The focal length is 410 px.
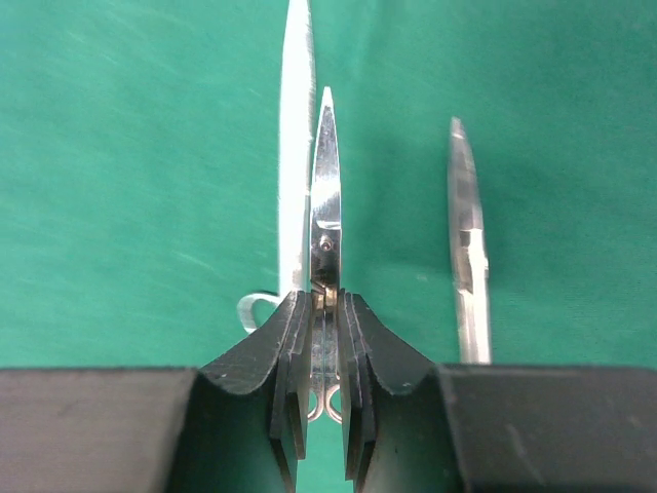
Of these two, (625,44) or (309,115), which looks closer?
(625,44)

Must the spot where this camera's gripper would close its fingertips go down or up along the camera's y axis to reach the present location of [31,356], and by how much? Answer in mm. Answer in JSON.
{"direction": "down", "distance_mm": 68}

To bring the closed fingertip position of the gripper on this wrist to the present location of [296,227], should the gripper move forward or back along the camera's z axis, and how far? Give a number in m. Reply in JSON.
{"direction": "forward", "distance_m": 0.029}

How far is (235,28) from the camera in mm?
150

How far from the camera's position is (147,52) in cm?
16.6

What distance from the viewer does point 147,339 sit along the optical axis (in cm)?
25.0

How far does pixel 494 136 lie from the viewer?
136 mm

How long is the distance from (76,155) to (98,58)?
0.054m

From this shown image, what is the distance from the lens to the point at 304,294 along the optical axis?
136 mm

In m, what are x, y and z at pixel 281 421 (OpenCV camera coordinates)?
(-0.007, 0.027, 0.061)

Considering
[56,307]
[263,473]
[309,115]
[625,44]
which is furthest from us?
[56,307]

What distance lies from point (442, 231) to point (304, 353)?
0.267 feet

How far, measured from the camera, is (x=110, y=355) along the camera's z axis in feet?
0.892

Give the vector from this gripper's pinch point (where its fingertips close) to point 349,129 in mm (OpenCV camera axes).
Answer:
(12, -62, 3)

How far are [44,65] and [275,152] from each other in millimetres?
122

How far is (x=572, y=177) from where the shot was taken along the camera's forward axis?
0.438ft

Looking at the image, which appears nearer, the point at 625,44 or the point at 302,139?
the point at 625,44

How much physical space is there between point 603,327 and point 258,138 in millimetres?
153

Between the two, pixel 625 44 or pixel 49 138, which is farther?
pixel 49 138

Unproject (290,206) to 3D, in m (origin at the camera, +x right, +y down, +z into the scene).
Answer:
(-0.016, -0.016, 0.175)

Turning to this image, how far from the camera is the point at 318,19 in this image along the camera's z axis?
5.48 inches

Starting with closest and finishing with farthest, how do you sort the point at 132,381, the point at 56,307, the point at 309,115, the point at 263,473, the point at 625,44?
1. the point at 132,381
2. the point at 263,473
3. the point at 625,44
4. the point at 309,115
5. the point at 56,307

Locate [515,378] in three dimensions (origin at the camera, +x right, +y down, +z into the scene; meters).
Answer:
(0.015, 0.011, 0.032)

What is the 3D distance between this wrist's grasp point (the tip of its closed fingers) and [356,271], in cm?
3.3

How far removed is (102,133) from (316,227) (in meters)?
0.127

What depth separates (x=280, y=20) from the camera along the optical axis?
0.143m

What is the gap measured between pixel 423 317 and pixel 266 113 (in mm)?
108
